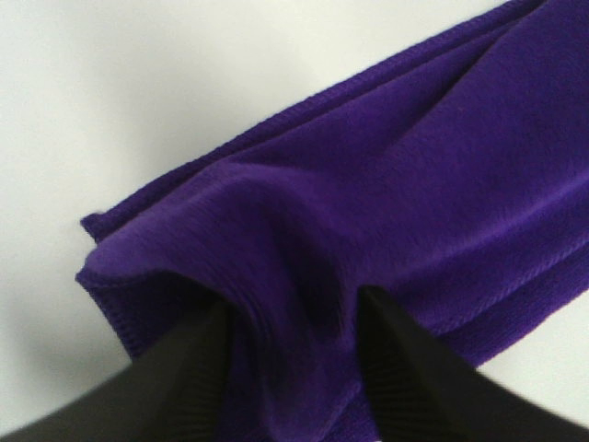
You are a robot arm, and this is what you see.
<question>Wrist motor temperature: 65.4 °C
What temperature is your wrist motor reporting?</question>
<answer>My wrist motor is reporting 65.4 °C.</answer>
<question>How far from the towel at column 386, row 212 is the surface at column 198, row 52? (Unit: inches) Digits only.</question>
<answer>3.7</answer>
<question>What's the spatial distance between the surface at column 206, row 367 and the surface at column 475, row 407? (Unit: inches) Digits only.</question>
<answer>2.0</answer>
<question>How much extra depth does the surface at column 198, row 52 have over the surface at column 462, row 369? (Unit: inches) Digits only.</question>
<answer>3.7</answer>
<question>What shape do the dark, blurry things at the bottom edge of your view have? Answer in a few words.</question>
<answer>Blunt, finger-like prongs</answer>
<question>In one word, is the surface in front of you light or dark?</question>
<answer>Light</answer>
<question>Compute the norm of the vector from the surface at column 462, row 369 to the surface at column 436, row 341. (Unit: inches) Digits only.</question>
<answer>0.4</answer>
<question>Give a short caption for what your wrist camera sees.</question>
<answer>Folded purple cloth on a pale surface</answer>
